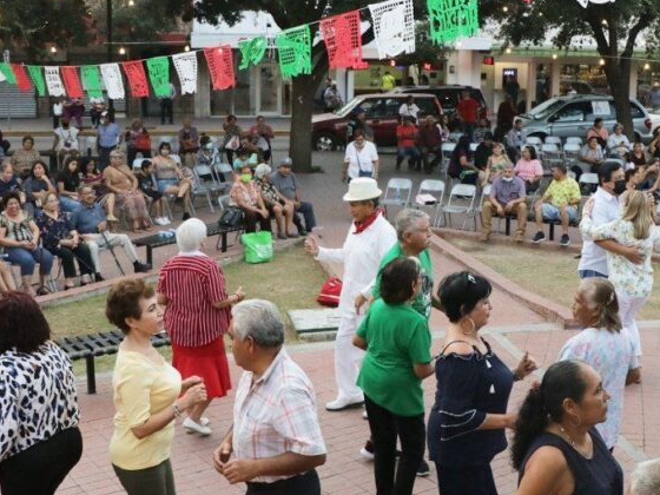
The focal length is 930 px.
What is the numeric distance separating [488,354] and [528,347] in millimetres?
4748

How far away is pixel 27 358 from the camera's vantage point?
431cm

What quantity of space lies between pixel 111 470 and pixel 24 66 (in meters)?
13.7

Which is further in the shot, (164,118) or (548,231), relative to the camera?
(164,118)

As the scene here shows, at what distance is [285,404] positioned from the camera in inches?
143

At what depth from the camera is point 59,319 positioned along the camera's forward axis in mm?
10357

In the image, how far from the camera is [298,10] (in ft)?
62.3

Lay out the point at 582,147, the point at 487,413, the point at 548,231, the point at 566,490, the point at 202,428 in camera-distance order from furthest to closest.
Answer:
the point at 582,147 → the point at 548,231 → the point at 202,428 → the point at 487,413 → the point at 566,490

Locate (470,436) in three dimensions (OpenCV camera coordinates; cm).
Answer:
(65, 87, 427)

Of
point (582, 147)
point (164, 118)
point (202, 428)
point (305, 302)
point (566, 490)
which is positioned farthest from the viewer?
point (164, 118)

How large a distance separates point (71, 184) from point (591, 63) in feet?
118

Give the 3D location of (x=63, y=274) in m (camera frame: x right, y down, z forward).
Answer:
(-3.34, 0.32, 12.06)

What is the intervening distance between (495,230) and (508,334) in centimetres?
621

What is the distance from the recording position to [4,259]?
37.3ft

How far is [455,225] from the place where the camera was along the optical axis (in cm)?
1659

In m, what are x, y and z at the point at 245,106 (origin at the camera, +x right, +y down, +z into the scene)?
(-3.82, -6.44, 42.75)

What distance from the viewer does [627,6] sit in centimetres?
2140

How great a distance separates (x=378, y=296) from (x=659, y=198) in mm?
13002

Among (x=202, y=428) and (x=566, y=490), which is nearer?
(x=566, y=490)

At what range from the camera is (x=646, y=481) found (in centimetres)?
269

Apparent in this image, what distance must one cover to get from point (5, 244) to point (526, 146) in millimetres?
8865

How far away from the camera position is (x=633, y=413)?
720cm

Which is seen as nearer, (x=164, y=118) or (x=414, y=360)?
(x=414, y=360)
